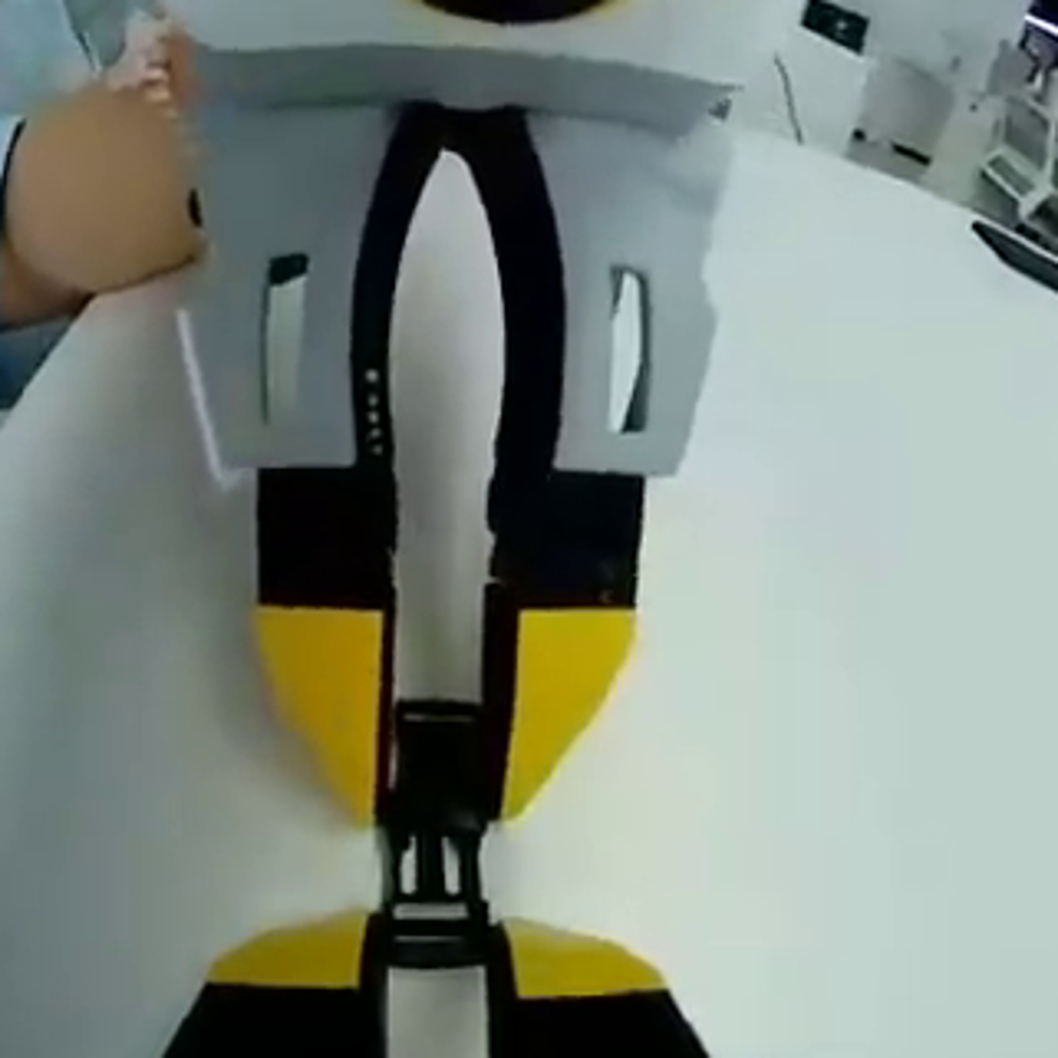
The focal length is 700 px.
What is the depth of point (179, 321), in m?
0.224
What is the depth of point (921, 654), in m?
0.162
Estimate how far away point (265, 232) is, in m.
0.085
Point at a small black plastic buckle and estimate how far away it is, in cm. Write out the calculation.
Position in the image: (433, 822)
Edge pixels: (383, 835), (482, 835)
Size in the image = 482 - 383 = 99 px
True size: about 1.9 cm
Depth = focal length * true size / size in the image = 700 * 1.9 / 99 = 13.4 cm
